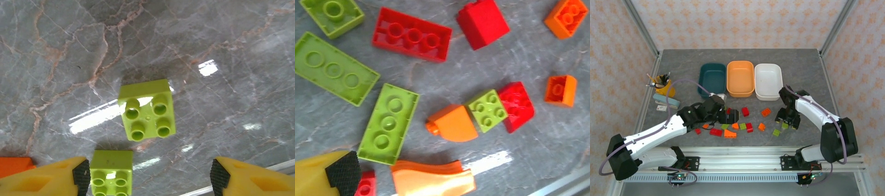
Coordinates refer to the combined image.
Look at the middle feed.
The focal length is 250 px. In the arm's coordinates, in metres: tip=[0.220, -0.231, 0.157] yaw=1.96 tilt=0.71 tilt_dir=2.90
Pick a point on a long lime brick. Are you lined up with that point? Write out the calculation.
Long lime brick: pixel (329, 68)
Where the gripper would land, going straight down: (411, 126)
Error right in the picture ≈ -0.065 m
Error up in the picture ≈ 0.050 m
Picture right, in the arm's axes = (cos(yaw), sin(yaw)) = (cos(1.96), sin(1.96)) = (-0.379, 0.925)
Picture up, in the arm's axes = (-sin(yaw), cos(yaw)) = (-0.925, -0.379)
Move = error right * picture right + error up * picture up = -0.065 * (-0.379, 0.925) + 0.050 * (-0.925, -0.379) = (-0.022, -0.079) m
Target = tip + move = (0.220, -0.231) + (-0.022, -0.079) = (0.198, -0.310) m
Distance to move = sqrt((-0.022)^2 + (-0.079)^2) = 0.082 m
Lined up (within 0.02 m)? 0.082 >= 0.02, so no
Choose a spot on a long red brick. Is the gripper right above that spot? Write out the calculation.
Long red brick: pixel (411, 35)
Where the gripper would land, going straight down: (411, 126)
Error right in the picture ≈ -0.001 m
Error up in the picture ≈ 0.082 m
Picture right, in the arm's axes = (cos(yaw), sin(yaw)) = (cos(1.96), sin(1.96)) = (-0.379, 0.925)
Picture up, in the arm's axes = (-sin(yaw), cos(yaw)) = (-0.925, -0.379)
Move = error right * picture right + error up * picture up = -0.001 * (-0.379, 0.925) + 0.082 * (-0.925, -0.379) = (-0.075, -0.032) m
Target = tip + move = (0.220, -0.231) + (-0.075, -0.032) = (0.145, -0.263) m
Distance to move = sqrt((-0.075)^2 + (-0.032)^2) = 0.082 m
Lined up (within 0.02 m)? 0.082 >= 0.02, so no
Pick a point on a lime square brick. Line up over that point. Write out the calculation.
Lime square brick: pixel (488, 110)
Where the gripper would land, going straight down: (411, 126)
Error right in the picture ≈ 0.072 m
Error up in the picture ≈ 0.013 m
Picture right, in the arm's axes = (cos(yaw), sin(yaw)) = (cos(1.96), sin(1.96)) = (-0.379, 0.925)
Picture up, in the arm's axes = (-sin(yaw), cos(yaw)) = (-0.925, -0.379)
Move = error right * picture right + error up * picture up = 0.072 * (-0.379, 0.925) + 0.013 * (-0.925, -0.379) = (-0.039, 0.062) m
Target = tip + move = (0.220, -0.231) + (-0.039, 0.062) = (0.181, -0.169) m
Distance to move = sqrt((-0.039)^2 + 0.062^2) = 0.073 m
Lined up to begin with (within 0.02 m)? 0.073 >= 0.02, so no
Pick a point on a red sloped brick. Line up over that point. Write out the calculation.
Red sloped brick: pixel (516, 106)
Where the gripper would land, going straight down: (411, 126)
Error right in the picture ≈ 0.106 m
Error up in the picture ≈ 0.015 m
Picture right, in the arm's axes = (cos(yaw), sin(yaw)) = (cos(1.96), sin(1.96)) = (-0.379, 0.925)
Picture up, in the arm's axes = (-sin(yaw), cos(yaw)) = (-0.925, -0.379)
Move = error right * picture right + error up * picture up = 0.106 * (-0.379, 0.925) + 0.015 * (-0.925, -0.379) = (-0.054, 0.092) m
Target = tip + move = (0.220, -0.231) + (-0.054, 0.092) = (0.166, -0.139) m
Distance to move = sqrt((-0.054)^2 + 0.092^2) = 0.107 m
Lined up to begin with (within 0.02 m)? 0.107 >= 0.02, so no
